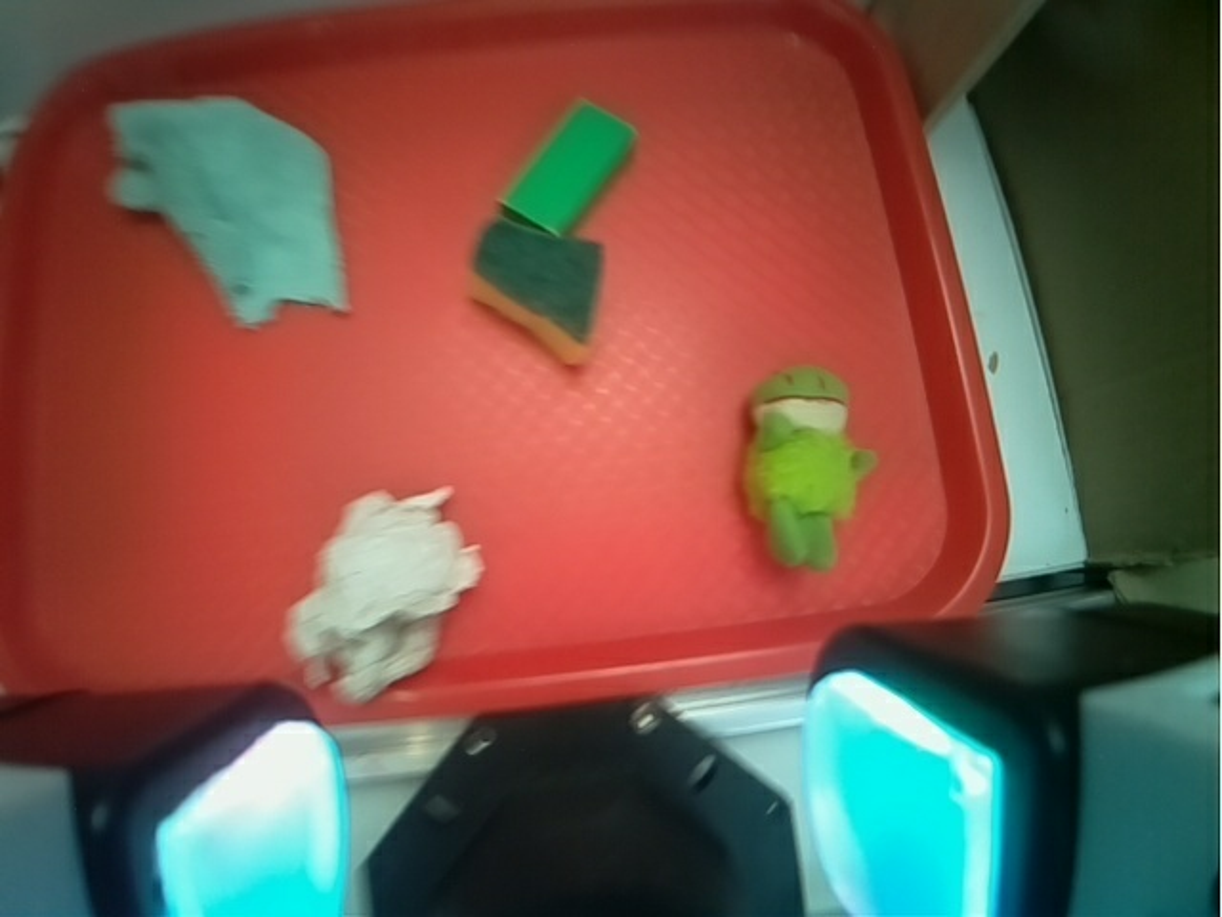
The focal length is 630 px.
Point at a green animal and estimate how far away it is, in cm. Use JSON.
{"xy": [804, 467], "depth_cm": 22.0}
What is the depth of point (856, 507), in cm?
25.2
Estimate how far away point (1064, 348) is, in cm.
26.2
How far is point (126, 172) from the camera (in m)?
0.250
